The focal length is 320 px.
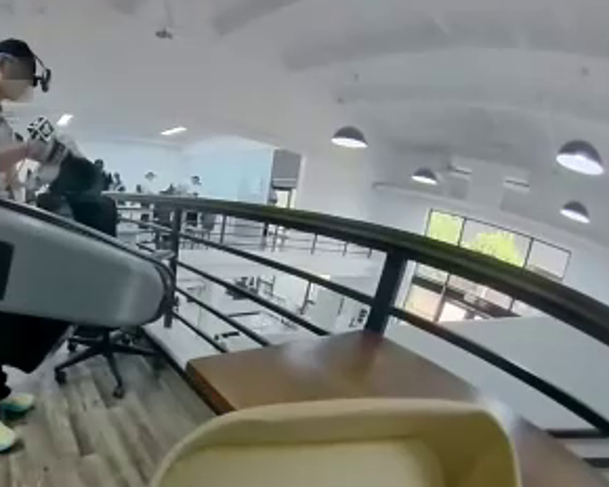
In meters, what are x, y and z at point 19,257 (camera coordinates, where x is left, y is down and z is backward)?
(0.085, -0.002, -0.073)

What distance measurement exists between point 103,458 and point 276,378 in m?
0.96

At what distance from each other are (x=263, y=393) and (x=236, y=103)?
17.230 ft

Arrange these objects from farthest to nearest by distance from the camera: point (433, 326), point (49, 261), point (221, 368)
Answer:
1. point (433, 326)
2. point (221, 368)
3. point (49, 261)

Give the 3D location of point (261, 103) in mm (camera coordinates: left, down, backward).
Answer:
(552, -2213, -5248)

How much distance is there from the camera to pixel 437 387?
0.69 m

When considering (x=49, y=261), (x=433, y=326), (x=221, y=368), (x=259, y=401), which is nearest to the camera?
(x=49, y=261)

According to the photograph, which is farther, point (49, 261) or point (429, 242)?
point (429, 242)

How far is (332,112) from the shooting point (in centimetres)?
589.0

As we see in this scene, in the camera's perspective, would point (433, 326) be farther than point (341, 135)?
No

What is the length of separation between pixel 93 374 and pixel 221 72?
466.1 centimetres

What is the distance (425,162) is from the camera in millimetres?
6726

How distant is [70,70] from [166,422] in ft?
15.15

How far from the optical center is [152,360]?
172.1 cm

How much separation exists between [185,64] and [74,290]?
5.22 metres

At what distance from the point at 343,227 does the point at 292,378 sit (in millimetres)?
703

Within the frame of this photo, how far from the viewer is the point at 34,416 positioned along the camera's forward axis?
905mm

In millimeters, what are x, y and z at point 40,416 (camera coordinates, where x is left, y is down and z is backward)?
(1130, 731, -922)

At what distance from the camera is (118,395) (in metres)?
1.28

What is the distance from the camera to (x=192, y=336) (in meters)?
1.98

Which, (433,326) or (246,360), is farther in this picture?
(433,326)

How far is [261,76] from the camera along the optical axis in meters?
5.06

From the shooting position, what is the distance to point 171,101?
4.56 meters
